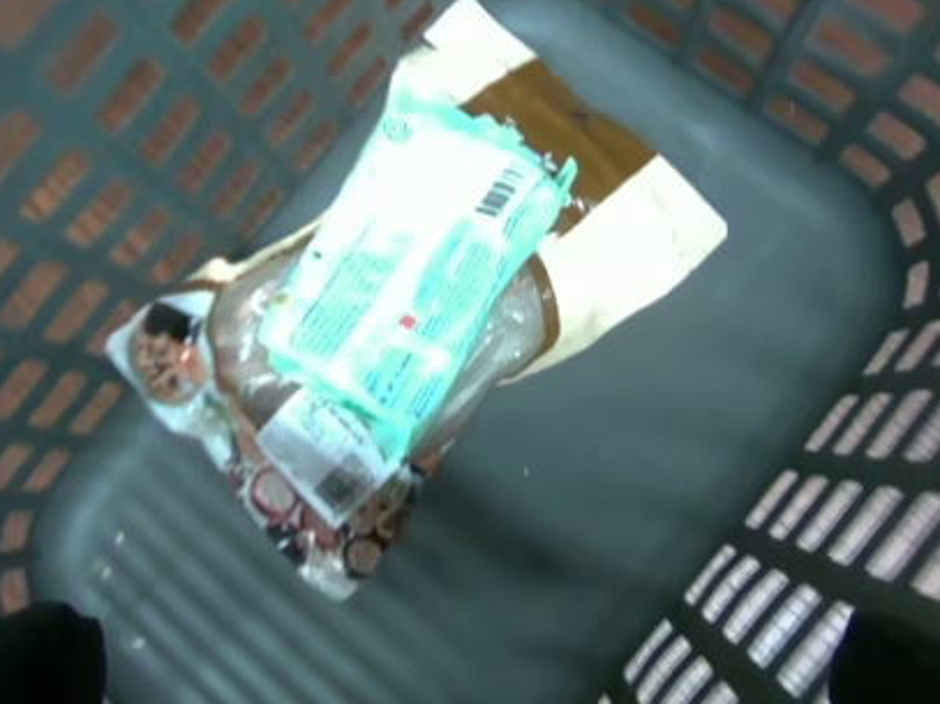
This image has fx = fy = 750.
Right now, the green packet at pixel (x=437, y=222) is 20.1 cm from the gripper tips.
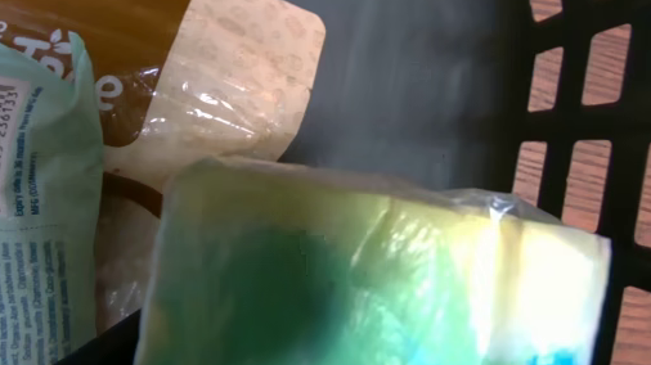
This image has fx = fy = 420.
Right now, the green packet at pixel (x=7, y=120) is 8.1 cm from the gripper tips.
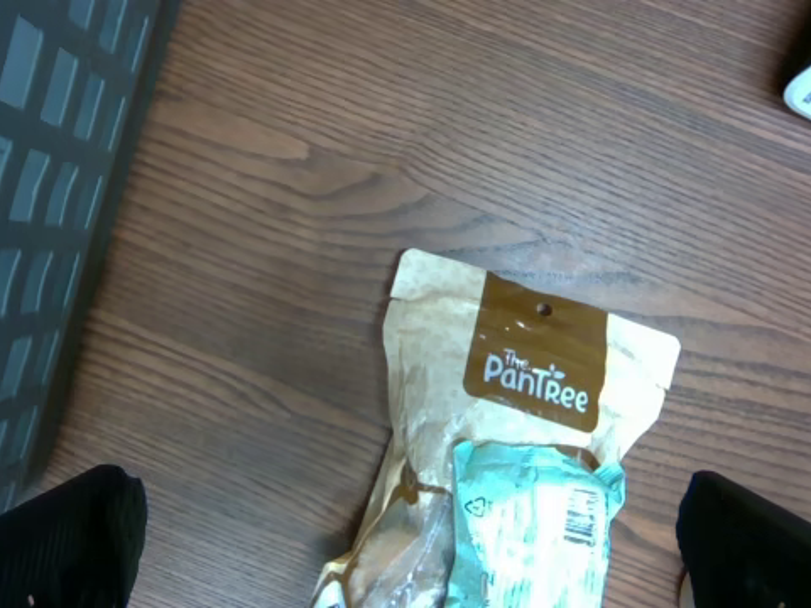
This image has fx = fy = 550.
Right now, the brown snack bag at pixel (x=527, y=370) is 17.4 cm from the gripper tips.
